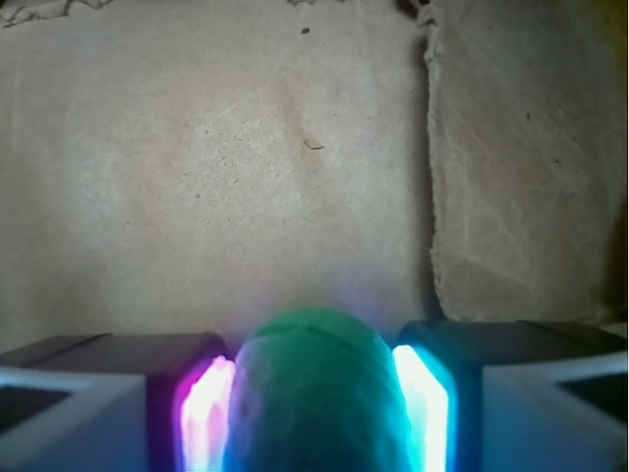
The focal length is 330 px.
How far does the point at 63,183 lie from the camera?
0.067m

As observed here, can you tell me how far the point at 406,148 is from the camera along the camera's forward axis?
2.83 inches

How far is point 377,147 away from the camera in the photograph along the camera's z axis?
0.072 metres

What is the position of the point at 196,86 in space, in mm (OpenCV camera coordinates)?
(-22, -34, 69)

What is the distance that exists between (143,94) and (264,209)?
3.7 centimetres

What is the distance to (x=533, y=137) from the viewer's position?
73 mm

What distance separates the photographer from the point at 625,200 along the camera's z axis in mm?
72

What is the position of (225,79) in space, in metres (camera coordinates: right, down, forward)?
(-0.016, -0.035, 0.070)

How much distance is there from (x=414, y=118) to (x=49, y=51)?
85 mm

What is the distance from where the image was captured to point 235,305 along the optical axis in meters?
0.069

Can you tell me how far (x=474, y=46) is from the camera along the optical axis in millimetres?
73

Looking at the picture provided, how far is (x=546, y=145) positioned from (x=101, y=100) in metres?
0.103

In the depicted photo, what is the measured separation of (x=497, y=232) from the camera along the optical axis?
71mm

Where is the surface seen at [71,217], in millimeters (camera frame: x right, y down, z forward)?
(-49, -5, 67)

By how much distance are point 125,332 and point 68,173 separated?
0.036 m

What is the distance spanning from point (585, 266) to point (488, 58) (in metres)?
0.056

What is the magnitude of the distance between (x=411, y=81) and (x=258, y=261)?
5.3 cm

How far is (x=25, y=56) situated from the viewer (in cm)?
6.7
